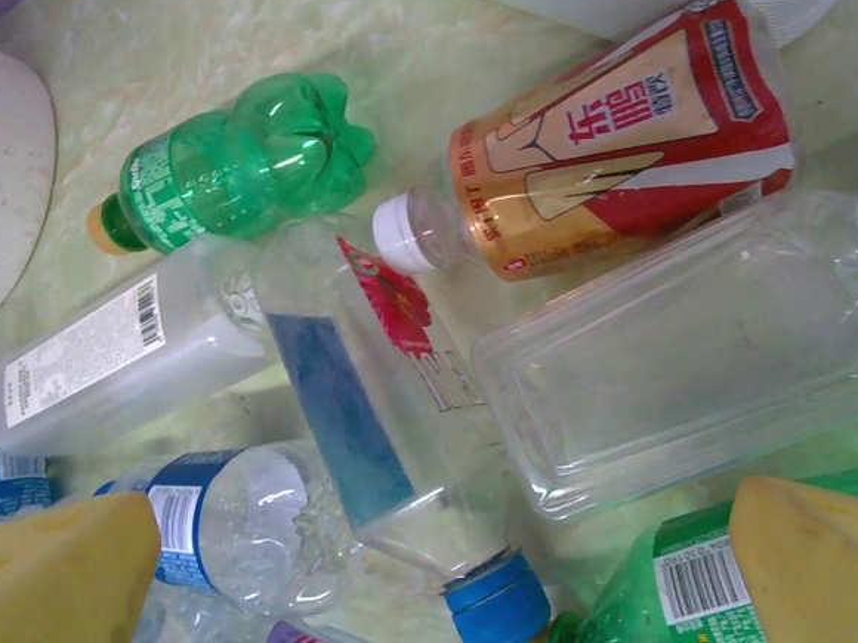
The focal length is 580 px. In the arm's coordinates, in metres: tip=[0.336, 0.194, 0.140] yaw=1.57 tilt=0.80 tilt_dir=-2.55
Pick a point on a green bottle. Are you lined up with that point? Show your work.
Green bottle: pixel (258, 163)
Going straight down, the gripper lands at: (569, 471)
Gap right in the image ≈ -0.119 m
Gap up in the image ≈ 0.114 m
Image right, in the arm's axes = (cos(yaw), sin(yaw)) = (cos(1.57), sin(1.57)) = (0.001, 1.000)
Image up, in the arm's axes = (-sin(yaw), cos(yaw)) = (-1.000, 0.001)
Move = gap right * image right + gap up * image up = -0.119 * (0.001, 1.000) + 0.114 * (-1.000, 0.001) = (-0.114, -0.119) m
New position = tip + move = (0.336, 0.194) + (-0.114, -0.119) = (0.222, 0.075) m
Length of the move = sqrt((-0.114)^2 + (-0.119)^2) = 0.165 m
Lined up (within 0.02 m)? 0.165 >= 0.02, so no
